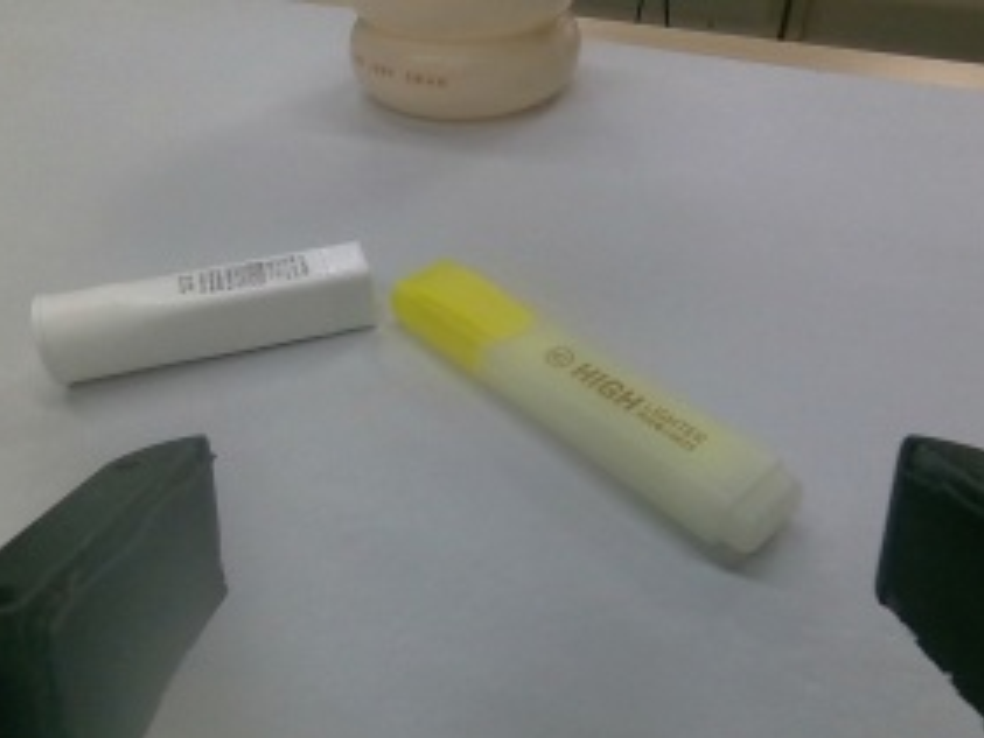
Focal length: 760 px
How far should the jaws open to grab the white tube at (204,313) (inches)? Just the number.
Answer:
0.9
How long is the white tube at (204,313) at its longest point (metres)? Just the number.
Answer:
0.086
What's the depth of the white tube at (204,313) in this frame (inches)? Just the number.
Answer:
7.9
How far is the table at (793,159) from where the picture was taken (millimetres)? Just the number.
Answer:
290
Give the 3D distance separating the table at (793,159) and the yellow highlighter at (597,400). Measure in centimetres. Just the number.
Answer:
17.5
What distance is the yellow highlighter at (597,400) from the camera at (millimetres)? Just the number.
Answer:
177
